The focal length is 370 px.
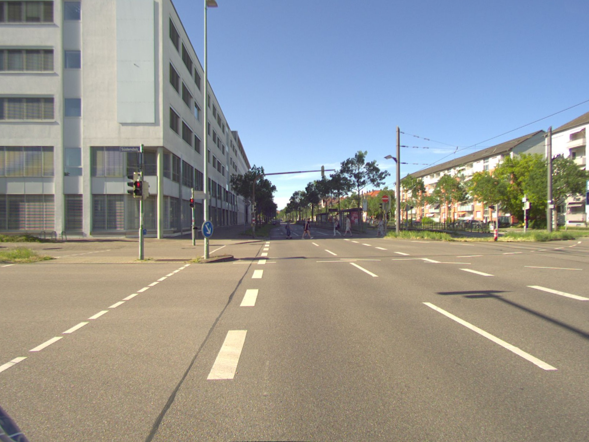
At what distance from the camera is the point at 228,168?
70.2 meters

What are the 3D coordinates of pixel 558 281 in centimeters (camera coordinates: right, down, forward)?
(601, 135, 869)

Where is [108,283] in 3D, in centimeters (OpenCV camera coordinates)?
(-460, 149, 886)

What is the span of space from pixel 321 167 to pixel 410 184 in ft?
90.6

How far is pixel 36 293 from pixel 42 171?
77.6ft

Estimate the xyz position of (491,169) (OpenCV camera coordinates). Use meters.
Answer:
(39.70, -10.03, 76.21)

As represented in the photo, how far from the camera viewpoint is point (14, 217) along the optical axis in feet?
87.1

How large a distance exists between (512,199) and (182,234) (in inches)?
2079

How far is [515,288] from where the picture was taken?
25.9 feet

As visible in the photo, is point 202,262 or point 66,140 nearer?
point 202,262

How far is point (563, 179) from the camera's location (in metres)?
40.8

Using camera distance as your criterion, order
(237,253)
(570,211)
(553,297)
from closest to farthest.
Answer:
(553,297)
(237,253)
(570,211)

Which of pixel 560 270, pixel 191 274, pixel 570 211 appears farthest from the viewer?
pixel 570 211

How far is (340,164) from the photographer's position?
139 ft

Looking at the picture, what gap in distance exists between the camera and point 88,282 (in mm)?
9007

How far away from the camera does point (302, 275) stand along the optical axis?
9913mm

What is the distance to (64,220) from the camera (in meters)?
26.9

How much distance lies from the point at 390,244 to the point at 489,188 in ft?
135

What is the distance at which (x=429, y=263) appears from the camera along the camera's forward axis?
12.7m

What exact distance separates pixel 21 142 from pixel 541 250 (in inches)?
1331

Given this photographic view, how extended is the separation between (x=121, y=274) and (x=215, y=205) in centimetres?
4453

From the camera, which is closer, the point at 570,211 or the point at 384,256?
the point at 384,256

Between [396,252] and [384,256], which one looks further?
[396,252]
